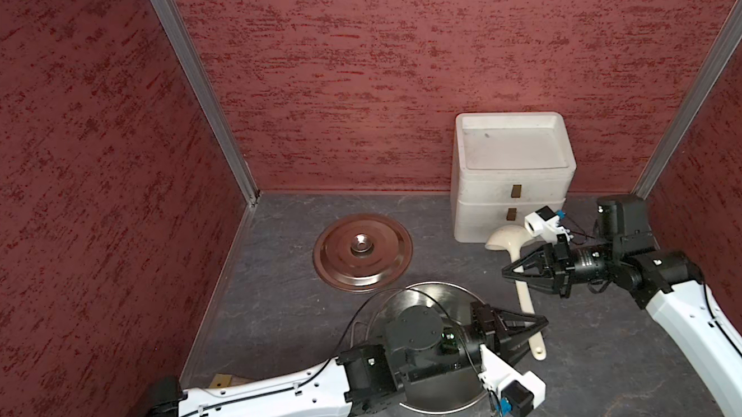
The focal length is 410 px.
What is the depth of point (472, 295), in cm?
81.7
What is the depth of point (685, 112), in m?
1.02
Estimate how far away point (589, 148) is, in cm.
114.6
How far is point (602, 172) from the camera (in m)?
1.21
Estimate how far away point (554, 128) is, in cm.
104.3
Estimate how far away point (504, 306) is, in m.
1.00
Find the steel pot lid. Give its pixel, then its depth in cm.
(357, 253), 108.0 cm
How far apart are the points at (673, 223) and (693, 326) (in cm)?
74.5
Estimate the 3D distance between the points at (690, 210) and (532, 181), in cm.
44.7
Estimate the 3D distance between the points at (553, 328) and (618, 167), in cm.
54.7
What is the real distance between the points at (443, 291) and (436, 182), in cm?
60.4
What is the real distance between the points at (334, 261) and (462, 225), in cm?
34.9
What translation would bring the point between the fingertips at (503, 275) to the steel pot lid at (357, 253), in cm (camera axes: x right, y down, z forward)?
-30.8, -1.2, 43.3
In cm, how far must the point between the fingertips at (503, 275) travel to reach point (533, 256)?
5.6
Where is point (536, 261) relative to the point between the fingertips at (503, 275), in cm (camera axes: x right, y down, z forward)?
5.5, -2.2, 0.9
